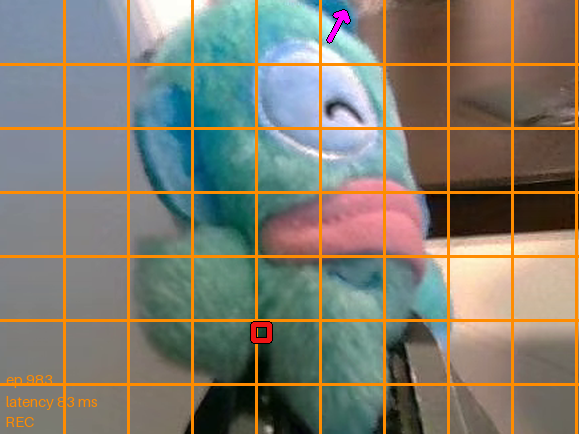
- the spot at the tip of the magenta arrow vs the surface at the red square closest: the surface at the red square
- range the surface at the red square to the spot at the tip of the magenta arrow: 7.6 cm
